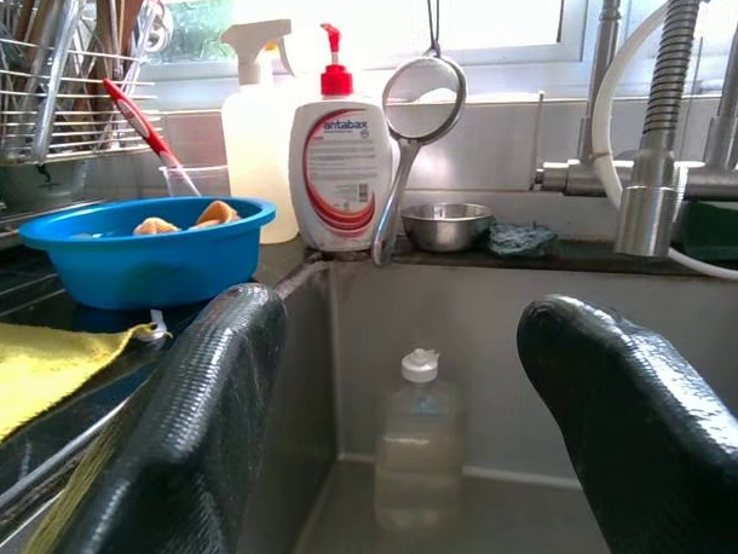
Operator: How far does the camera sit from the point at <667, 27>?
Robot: About 0.22 metres.
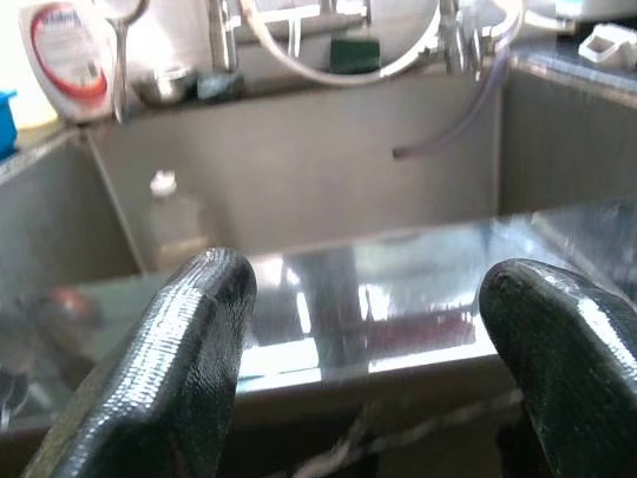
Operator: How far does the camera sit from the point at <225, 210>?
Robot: About 0.65 metres.
